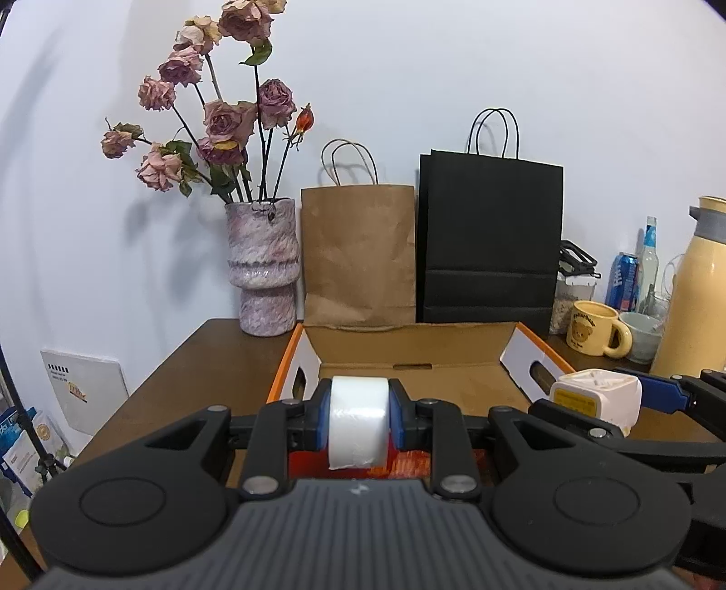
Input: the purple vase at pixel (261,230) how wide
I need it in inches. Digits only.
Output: 4.9
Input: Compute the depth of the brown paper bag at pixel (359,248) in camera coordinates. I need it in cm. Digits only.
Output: 60.0
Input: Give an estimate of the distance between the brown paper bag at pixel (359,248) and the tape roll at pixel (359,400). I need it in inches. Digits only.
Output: 19.4
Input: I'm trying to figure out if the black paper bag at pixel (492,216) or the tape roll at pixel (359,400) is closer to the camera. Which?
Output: tape roll
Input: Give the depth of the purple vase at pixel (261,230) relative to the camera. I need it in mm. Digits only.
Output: 531
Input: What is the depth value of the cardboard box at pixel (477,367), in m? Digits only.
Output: 0.493
